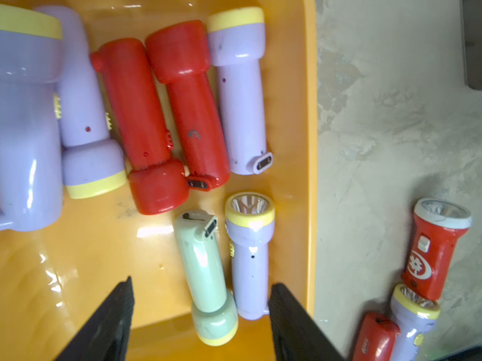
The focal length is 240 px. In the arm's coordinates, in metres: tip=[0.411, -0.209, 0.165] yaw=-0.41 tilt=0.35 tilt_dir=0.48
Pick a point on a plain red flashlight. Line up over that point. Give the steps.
Plain red flashlight: at (177, 45)
Going straight down, the gripper lands at: (177, 206)
Gap right in the image ≈ 0.003 m
Gap up in the image ≈ 0.106 m
Image right, in the arm's axes = (cos(yaw), sin(yaw)) = (cos(-0.41), sin(-0.41)) = (0.917, -0.399)
Image up, in the arm's axes = (-sin(yaw), cos(yaw)) = (0.399, 0.917)
Move = gap right * image right + gap up * image up = 0.003 * (0.917, -0.399) + 0.106 * (0.399, 0.917) = (0.045, 0.096) m
Target = tip + move = (0.411, -0.209) + (0.045, 0.096) = (0.456, -0.113) m
Length of the move = sqrt(0.045^2 + 0.096^2) = 0.106 m
Lined up already (within 0.02 m)? 0.106 >= 0.02, so no
